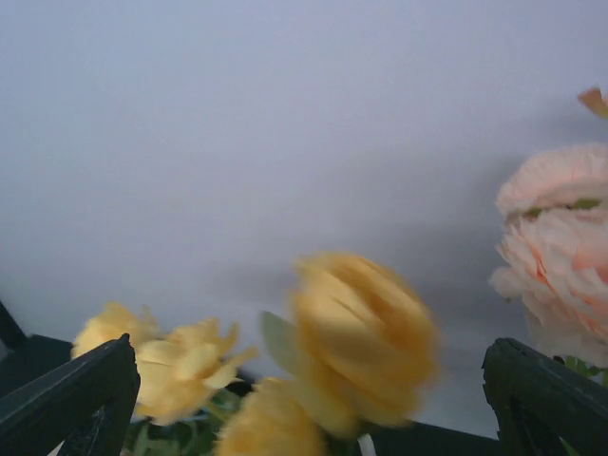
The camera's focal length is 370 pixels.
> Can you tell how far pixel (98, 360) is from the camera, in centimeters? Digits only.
7.9
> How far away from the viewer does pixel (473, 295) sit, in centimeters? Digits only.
38.8
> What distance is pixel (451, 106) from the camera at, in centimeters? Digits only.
30.1
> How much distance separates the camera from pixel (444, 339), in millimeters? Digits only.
431
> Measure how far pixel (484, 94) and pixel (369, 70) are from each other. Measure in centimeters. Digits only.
9.3
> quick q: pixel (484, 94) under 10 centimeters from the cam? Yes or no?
No.
